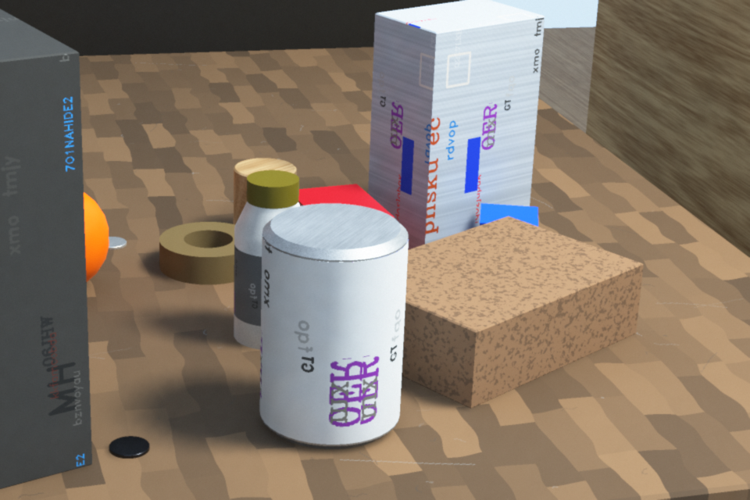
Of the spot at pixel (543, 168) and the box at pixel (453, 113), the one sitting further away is the spot at pixel (543, 168).
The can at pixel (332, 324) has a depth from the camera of 76.5 centimeters.
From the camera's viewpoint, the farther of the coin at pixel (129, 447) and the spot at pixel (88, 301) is the spot at pixel (88, 301).
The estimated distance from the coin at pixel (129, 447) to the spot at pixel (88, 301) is 19.3 centimeters.
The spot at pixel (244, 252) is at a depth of 88.6 centimeters.
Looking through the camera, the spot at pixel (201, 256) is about 98.2 centimeters away.
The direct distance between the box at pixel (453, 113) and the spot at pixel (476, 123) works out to 2.3 centimeters.
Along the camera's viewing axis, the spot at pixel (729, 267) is 105.1 centimeters out.
